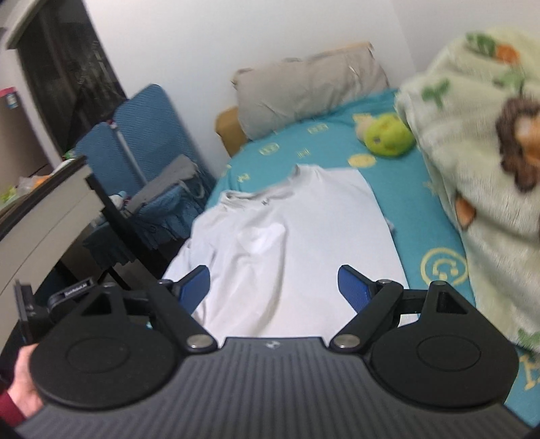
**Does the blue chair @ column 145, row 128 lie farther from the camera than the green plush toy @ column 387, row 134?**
Yes.

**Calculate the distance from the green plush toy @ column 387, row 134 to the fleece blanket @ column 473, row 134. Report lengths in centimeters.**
Around 38.1 cm, point to point.

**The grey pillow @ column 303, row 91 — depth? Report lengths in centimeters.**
I'd say 98.7 cm.

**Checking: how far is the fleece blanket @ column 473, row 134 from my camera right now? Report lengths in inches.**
Looks like 7.7 in.

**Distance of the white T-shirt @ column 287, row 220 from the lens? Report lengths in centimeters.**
The depth is 48.4 cm.

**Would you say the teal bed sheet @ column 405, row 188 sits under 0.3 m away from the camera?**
No.

